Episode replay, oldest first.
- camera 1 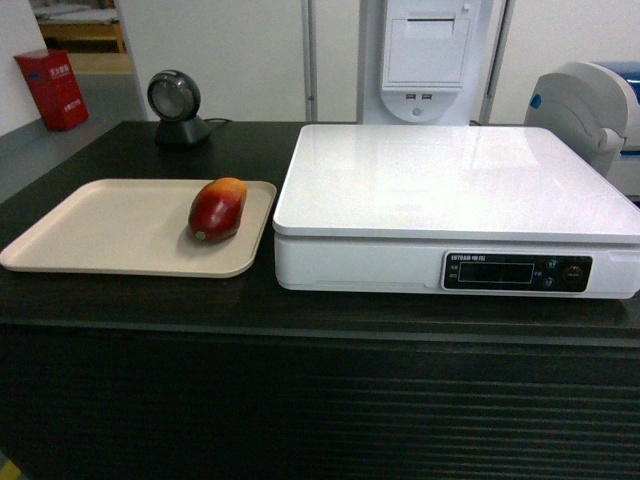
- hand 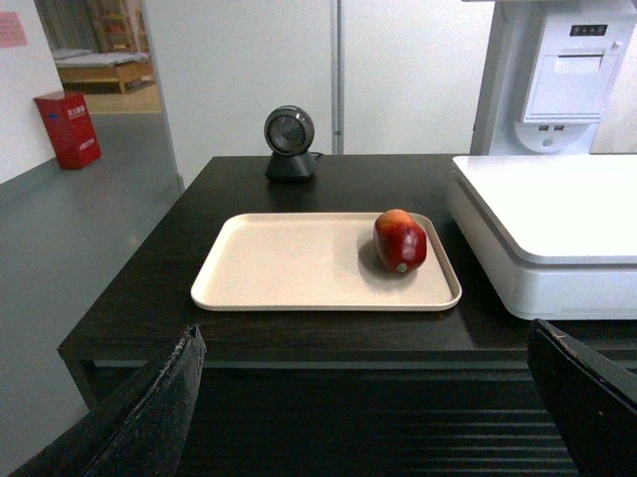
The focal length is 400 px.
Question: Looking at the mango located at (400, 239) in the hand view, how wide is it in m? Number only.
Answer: 0.065

